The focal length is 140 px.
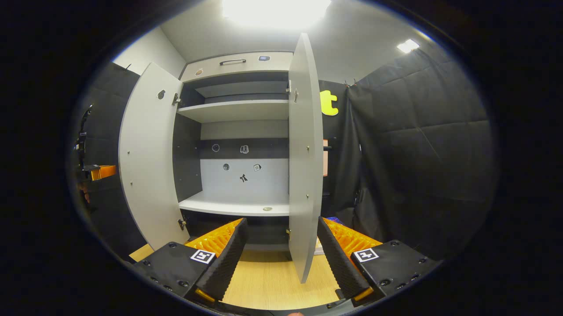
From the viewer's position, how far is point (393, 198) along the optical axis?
0.632 metres

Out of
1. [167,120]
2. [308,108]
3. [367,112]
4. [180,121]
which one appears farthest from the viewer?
[367,112]

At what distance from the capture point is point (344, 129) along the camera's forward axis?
3.461 ft

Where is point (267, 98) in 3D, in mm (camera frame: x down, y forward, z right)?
(-392, 709, -84)

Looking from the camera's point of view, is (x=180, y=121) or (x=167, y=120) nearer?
(x=167, y=120)

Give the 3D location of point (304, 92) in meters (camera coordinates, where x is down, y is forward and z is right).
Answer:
(-0.152, 0.247, 0.043)

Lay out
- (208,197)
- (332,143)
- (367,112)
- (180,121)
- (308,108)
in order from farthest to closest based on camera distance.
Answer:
(332,143), (367,112), (208,197), (180,121), (308,108)

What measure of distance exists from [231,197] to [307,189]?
0.515 metres

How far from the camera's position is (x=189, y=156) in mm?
580

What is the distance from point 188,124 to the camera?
549 millimetres

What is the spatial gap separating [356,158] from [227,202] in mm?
942

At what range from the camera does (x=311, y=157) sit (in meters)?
0.223

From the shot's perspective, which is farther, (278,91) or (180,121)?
(278,91)

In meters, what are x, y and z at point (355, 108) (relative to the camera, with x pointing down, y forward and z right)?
(-0.485, 0.962, 0.591)

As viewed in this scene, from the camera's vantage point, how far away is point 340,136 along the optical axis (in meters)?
1.054

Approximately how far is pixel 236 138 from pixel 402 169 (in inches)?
36.20

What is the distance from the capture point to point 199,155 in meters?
0.680

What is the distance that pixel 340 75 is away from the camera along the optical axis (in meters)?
1.099

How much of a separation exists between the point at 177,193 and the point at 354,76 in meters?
1.785

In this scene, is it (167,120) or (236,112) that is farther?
(236,112)

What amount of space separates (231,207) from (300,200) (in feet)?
1.075

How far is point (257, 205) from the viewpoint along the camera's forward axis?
21.36 inches

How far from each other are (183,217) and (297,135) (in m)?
0.603
